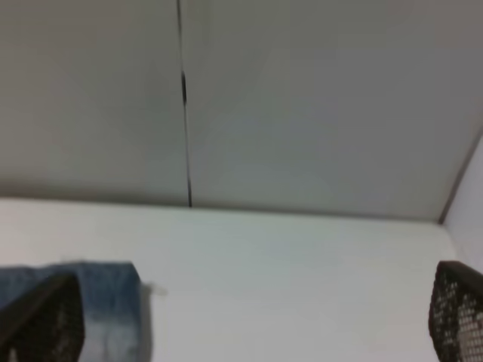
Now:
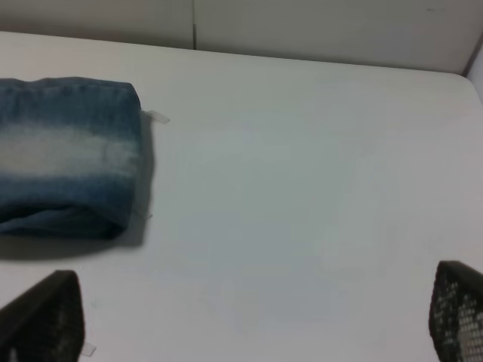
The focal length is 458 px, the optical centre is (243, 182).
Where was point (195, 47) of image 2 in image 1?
[190, 203]
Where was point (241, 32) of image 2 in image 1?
[232, 192]
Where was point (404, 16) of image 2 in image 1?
[379, 177]
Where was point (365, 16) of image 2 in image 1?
[344, 178]
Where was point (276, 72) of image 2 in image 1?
[266, 229]
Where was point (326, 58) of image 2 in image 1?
[311, 210]
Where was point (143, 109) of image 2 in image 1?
[142, 281]
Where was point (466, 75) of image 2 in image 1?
[442, 222]
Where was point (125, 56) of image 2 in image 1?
[126, 221]
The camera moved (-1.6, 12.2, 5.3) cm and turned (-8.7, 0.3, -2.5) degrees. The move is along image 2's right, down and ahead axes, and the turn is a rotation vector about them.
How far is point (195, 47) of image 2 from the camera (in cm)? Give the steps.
Same point in image 1: (190, 203)
Lens distortion: small
With the camera's turn undone = (190, 203) rotated by (8.7, -0.3, 2.5) degrees = (188, 131)
Shift in y = 131 − 47 = 84 px
Pixels from centre = 131 − 182 = -51 px
Depth = (focal length × move down − pixels from centre × move ahead) / shift = (458 × 12.2 − (-51) × 5.3) / 84 = (5587.6 − (-270.3)) / 84 = 5857.9 / 84 = 69.7 cm
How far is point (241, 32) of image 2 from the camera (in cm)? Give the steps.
Same point in image 1: (232, 192)
Lens distortion: small
With the camera's turn undone = (232, 192) rotated by (8.7, -0.3, 2.5) degrees = (231, 122)
Shift in y = 122 − 32 = 90 px
Pixels from centre = 122 − 182 = -60 px
Depth = (focal length × move down − pixels from centre × move ahead) / shift = (458 × 12.2 − (-60) × 5.3) / 90 = (5587.6 − (-318)) / 90 = 5905.6 / 90 = 65.6 cm
